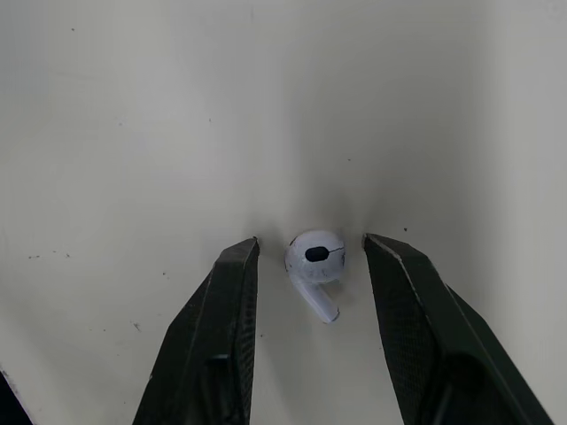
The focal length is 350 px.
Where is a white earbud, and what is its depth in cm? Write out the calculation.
Pixel: (315, 252)
Endpoints: (310, 305), (318, 230)
Span in the image = √((318 − 310)² + (305 − 230)²) = 75 px
Actual span ≈ 2.3 cm
Depth = focal length × actual span ÷ span in the image = 350 × 2.3 ÷ 75 = 10.7 cm
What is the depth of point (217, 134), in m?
0.093
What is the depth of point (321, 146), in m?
0.095
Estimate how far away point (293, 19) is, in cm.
8.5
